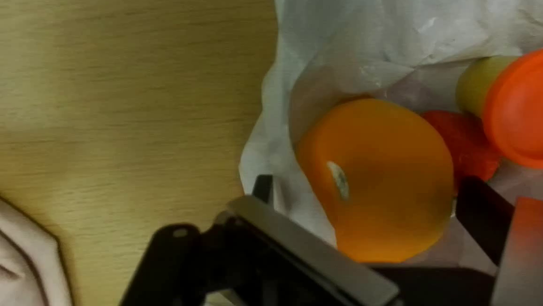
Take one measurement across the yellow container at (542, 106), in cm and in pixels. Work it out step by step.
Real size ≈ 4.8 cm
Edges: (528, 53), (528, 166)
Size in pixels = 166 - 53 = 113 px
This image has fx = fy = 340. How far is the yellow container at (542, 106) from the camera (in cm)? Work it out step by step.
Distance from the camera = focal length · real size / size in pixels = 340 · 4.8 / 113 = 14.4 cm
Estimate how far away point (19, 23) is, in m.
0.20
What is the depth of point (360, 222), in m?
0.15
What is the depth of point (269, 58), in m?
0.20
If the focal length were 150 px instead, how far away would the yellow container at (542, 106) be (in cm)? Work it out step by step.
Distance from the camera = focal length · real size / size in pixels = 150 · 4.8 / 113 = 6.4 cm
